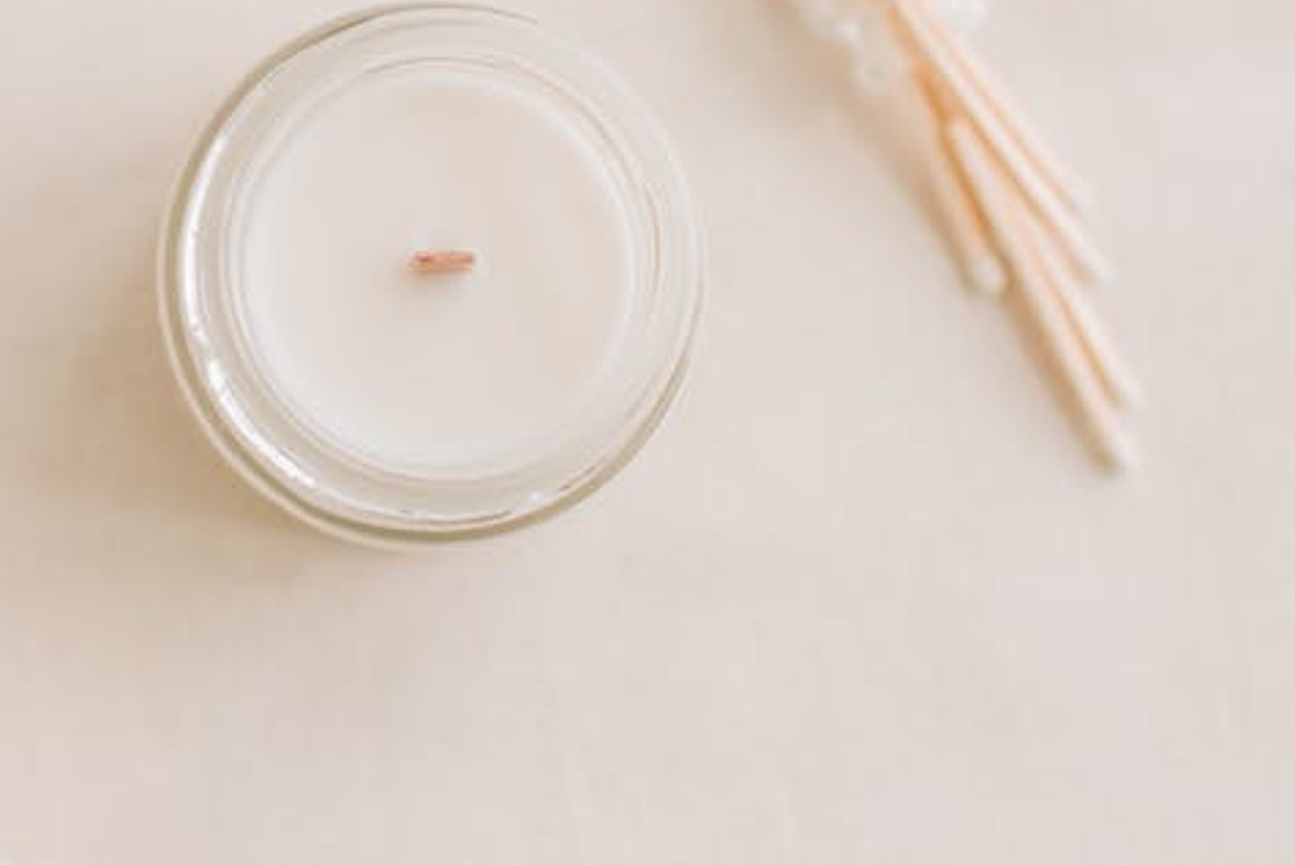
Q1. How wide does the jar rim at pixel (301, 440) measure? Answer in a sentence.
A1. I'd estimate 5.5 cm.

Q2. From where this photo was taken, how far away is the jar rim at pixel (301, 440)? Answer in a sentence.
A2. It's roughly 39.8 cm from the lens.

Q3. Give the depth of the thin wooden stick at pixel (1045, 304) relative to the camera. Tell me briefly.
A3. 42.9 cm or so.

